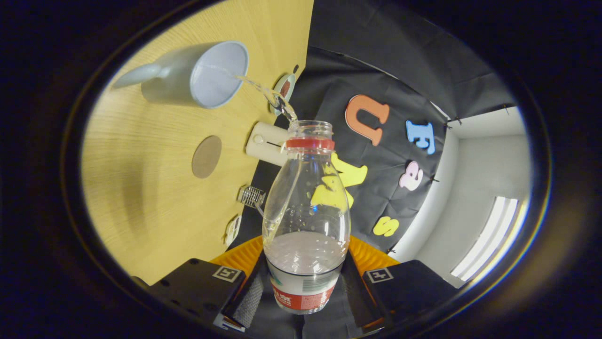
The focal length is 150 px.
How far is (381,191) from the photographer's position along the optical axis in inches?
39.42

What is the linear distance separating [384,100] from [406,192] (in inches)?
32.11

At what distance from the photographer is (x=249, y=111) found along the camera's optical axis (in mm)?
356

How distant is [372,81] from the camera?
77.7 centimetres

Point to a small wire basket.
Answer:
(251, 196)

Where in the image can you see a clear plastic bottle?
[305,212]

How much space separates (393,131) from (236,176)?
1007 mm

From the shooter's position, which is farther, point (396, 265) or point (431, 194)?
point (431, 194)

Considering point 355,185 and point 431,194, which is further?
point 431,194

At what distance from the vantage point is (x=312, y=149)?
8.7 cm

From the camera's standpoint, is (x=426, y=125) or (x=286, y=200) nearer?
(x=286, y=200)

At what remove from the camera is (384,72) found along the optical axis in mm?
732

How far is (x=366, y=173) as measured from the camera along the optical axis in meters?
0.945

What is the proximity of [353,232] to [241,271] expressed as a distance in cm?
113.4

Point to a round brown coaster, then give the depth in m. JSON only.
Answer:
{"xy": [207, 157], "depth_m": 0.259}

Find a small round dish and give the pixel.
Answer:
(284, 90)

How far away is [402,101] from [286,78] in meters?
0.917

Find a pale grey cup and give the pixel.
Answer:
[197, 75]

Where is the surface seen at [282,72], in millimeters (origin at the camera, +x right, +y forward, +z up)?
(-77, 410, 400)

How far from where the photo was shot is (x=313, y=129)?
85 millimetres

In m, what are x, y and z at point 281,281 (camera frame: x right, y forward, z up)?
(-0.017, 0.083, -0.086)

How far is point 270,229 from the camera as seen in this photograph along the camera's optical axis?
8.6 centimetres
